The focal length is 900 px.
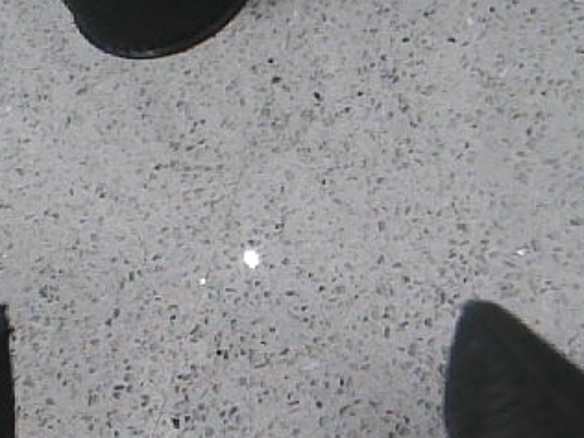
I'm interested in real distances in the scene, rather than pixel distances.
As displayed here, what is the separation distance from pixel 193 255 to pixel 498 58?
0.120 meters

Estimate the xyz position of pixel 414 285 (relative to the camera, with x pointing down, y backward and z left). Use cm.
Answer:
(2.0, -27.8, -3.7)

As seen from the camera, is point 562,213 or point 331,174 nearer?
point 562,213

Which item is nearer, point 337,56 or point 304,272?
point 304,272

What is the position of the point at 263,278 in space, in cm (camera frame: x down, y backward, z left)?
(1.9, -29.1, 0.9)

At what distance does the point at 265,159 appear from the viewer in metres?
0.308

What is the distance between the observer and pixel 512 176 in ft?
0.932

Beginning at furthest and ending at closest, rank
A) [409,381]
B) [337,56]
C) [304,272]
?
1. [337,56]
2. [304,272]
3. [409,381]

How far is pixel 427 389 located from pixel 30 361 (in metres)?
0.129

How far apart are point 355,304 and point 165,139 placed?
94mm

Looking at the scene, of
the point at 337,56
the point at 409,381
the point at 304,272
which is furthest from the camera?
the point at 337,56

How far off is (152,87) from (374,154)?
0.296 feet

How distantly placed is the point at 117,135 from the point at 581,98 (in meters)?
0.159

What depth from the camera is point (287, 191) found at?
0.302 metres

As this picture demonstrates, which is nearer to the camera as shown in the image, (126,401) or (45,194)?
(126,401)

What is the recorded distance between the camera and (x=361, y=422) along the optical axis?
267 mm

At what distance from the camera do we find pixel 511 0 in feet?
1.013

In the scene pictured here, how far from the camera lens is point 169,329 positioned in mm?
292

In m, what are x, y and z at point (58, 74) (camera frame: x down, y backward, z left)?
(-0.056, -0.347, 0.092)

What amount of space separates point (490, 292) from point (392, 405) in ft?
0.142

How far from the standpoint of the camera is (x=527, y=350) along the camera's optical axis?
0.330ft

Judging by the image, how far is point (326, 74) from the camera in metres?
0.316

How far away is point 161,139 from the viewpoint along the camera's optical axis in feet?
1.056
